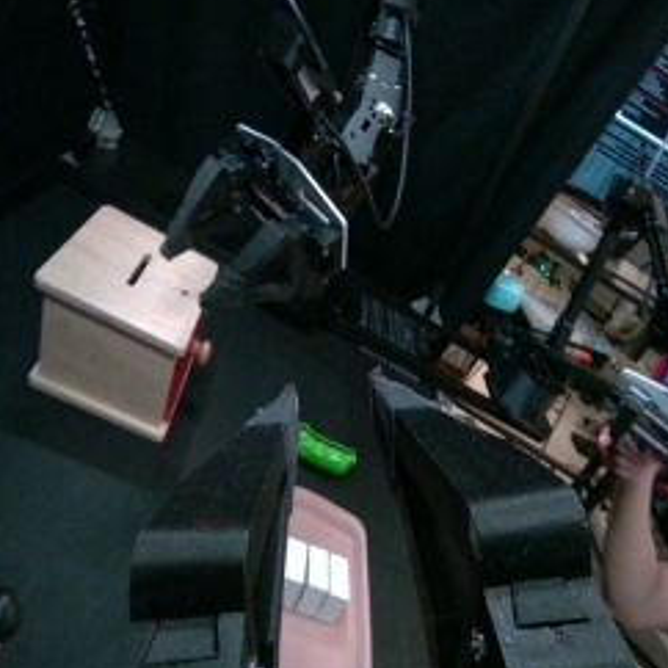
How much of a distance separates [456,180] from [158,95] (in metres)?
0.55

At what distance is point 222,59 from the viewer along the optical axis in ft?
2.40

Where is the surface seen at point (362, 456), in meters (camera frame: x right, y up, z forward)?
(0.038, -0.121, 0.570)

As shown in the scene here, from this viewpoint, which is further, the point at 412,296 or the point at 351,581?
the point at 412,296

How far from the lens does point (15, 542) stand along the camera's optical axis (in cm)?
34.3

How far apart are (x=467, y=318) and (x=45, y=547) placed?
2.370 feet

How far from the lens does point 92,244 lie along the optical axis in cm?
43.1

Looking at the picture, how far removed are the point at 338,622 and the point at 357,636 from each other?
0.02m

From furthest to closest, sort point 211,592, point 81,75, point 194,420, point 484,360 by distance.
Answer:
point 484,360
point 81,75
point 194,420
point 211,592

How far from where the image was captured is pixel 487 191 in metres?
0.79

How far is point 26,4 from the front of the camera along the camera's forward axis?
511 millimetres

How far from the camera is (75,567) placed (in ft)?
1.15

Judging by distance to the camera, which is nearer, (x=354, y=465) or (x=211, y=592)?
(x=211, y=592)

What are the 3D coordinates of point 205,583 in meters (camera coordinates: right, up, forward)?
(-0.021, -0.030, 0.069)

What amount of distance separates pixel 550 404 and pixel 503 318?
15.6 cm

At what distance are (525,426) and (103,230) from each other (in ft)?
2.20

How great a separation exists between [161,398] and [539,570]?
16.48 inches

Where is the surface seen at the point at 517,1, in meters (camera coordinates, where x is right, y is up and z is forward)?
(0.294, 0.400, 0.689)

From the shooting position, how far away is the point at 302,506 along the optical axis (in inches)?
18.67

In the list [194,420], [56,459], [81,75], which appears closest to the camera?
[56,459]

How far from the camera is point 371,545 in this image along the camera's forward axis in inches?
19.45

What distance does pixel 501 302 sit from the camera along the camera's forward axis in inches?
33.20
